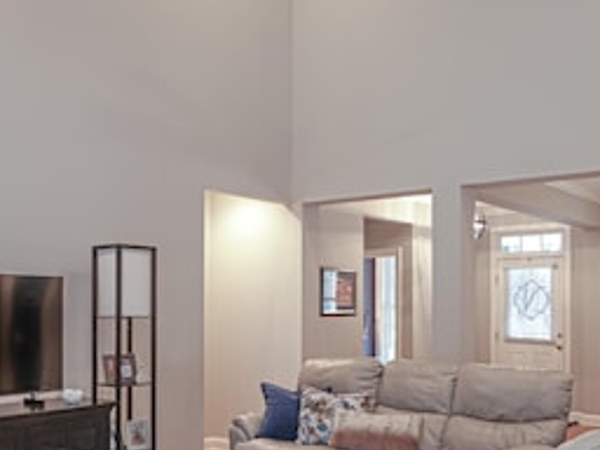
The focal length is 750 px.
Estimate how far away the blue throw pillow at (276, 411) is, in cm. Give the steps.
Opposite edges: (278, 384), (278, 440)
Actual size: about 34.9 cm
Size in pixels = 440 - 384 = 56 px
Distance from the camera = focal length * actual size / size in pixels = 750 * 34.9 / 56 = 467.4 cm
